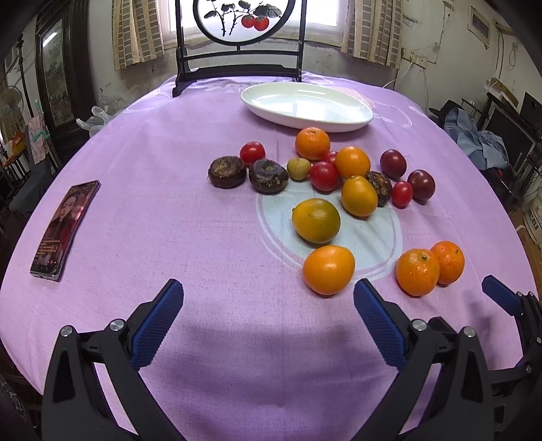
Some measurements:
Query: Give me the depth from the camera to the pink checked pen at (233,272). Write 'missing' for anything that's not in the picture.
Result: missing
